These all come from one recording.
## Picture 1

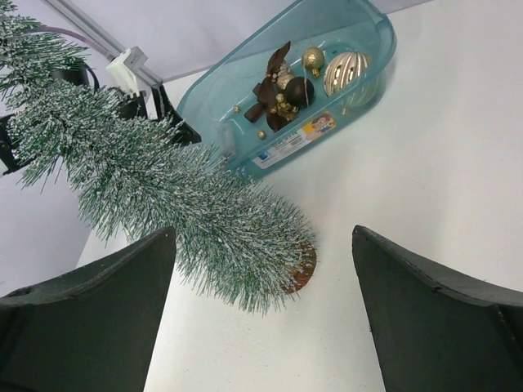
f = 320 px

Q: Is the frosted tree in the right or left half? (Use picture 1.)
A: left
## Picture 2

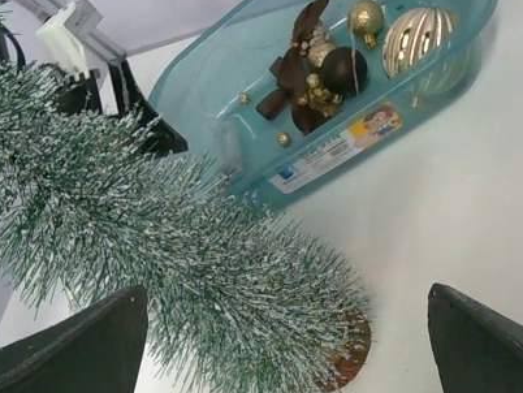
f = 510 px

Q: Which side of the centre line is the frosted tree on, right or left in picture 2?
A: left
